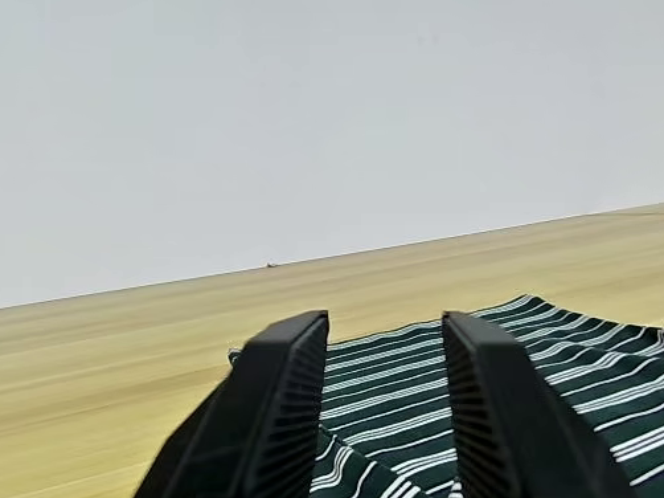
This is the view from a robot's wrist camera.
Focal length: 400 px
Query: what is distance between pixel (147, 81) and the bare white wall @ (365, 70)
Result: 318 millimeters
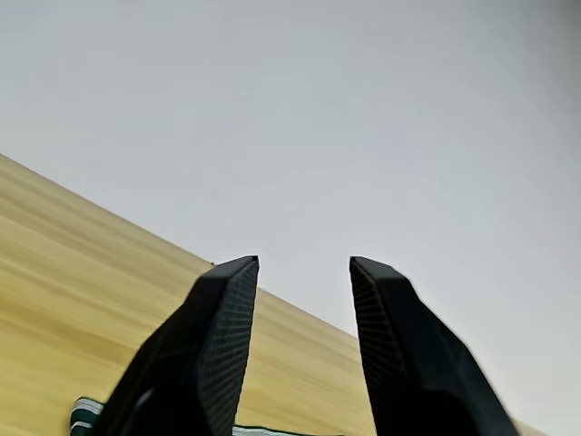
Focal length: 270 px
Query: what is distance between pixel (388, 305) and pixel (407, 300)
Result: 5 millimeters
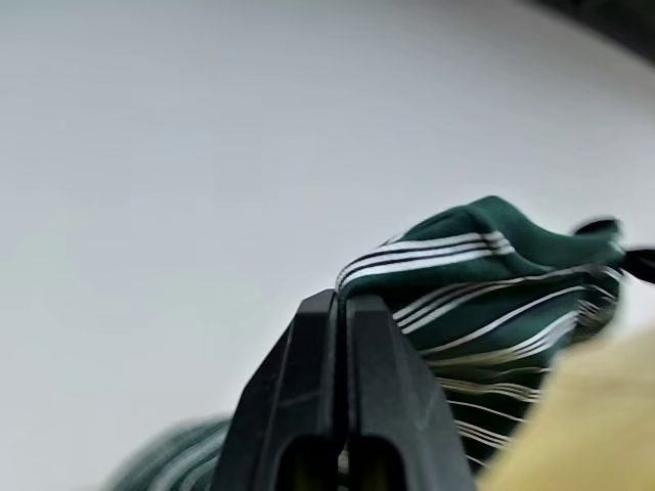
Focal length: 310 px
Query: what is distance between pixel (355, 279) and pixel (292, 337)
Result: 29 millimeters
